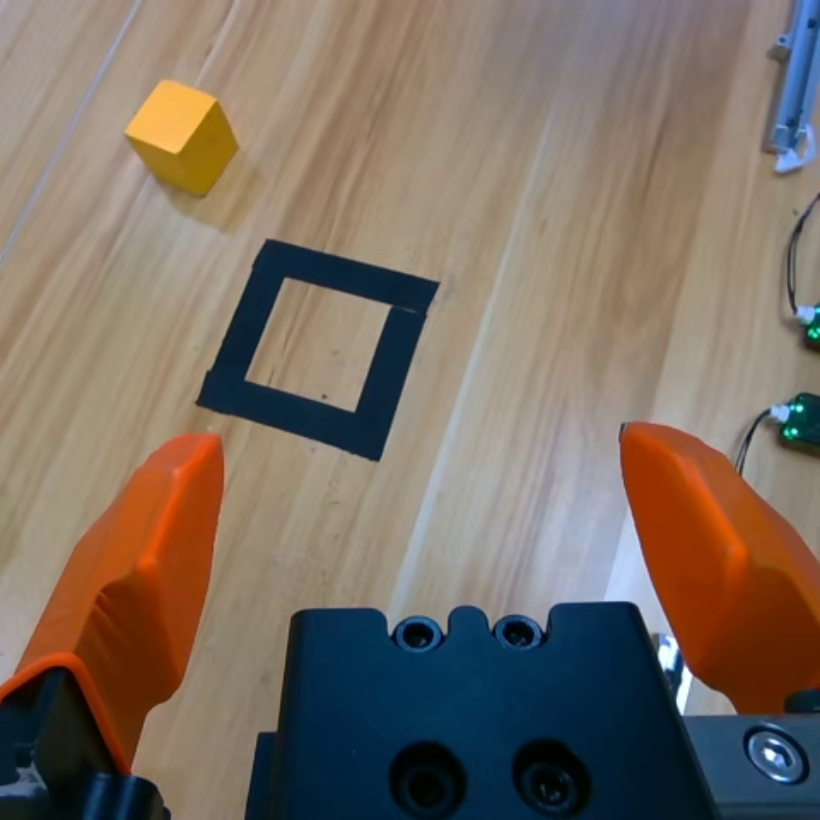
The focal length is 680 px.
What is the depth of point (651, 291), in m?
0.341
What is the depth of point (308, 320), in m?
0.361
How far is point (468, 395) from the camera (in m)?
0.337
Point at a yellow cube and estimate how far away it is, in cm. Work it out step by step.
Location: (180, 132)
Opposite edges: (156, 176), (210, 95)
Size in pixels = sqrt((210 - 156)^2 + (176 - 95)^2) = 97 px
Physical size: about 5.6 cm
Depth = focal length * physical size / size in pixels = 680 * 5.6 / 97 = 39.3 cm
